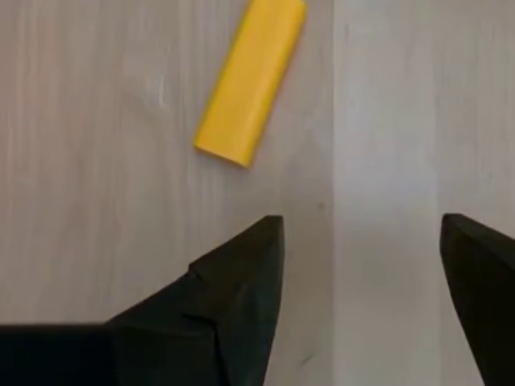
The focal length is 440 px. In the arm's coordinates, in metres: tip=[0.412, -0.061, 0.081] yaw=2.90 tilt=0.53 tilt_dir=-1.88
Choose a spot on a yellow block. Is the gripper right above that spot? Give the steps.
Yellow block: at (240, 107)
Going straight down, the gripper lands at: (340, 233)
Offset right in the picture ≈ -0.042 m
Offset up in the picture ≈ 0.050 m
Picture right, in the arm's axes = (cos(yaw), sin(yaw)) = (cos(2.90), sin(2.90)) = (-0.971, 0.239)
Picture up, in the arm's axes = (-sin(yaw), cos(yaw)) = (-0.239, -0.971)
Move = offset right * picture right + offset up * picture up = -0.042 * (-0.971, 0.239) + 0.050 * (-0.239, -0.971) = (0.029, -0.059) m
Goal = tip + move = (0.412, -0.061) + (0.029, -0.059) = (0.441, -0.120) m
Length of the move = sqrt(0.029^2 + (-0.059)^2) = 0.066 m
Lined up (within 0.02 m)? 0.066 >= 0.02, so no
